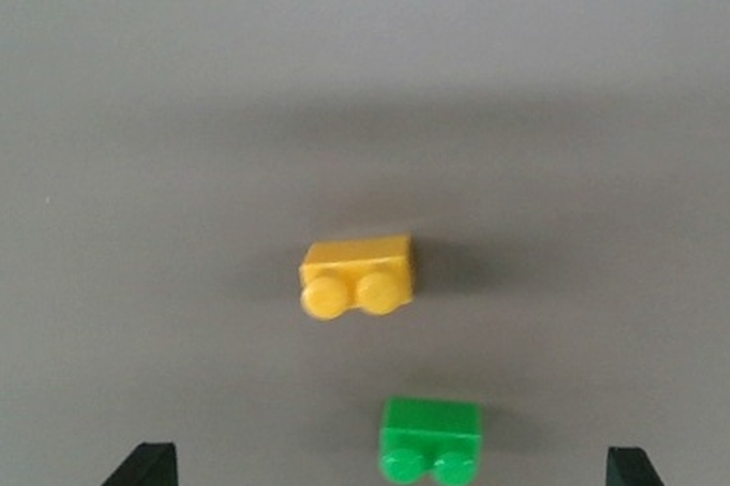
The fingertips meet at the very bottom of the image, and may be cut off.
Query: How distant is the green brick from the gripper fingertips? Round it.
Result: about 32 cm
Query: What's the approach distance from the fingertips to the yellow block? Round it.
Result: about 26 cm
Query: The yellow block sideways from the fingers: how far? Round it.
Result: 3 cm to the left
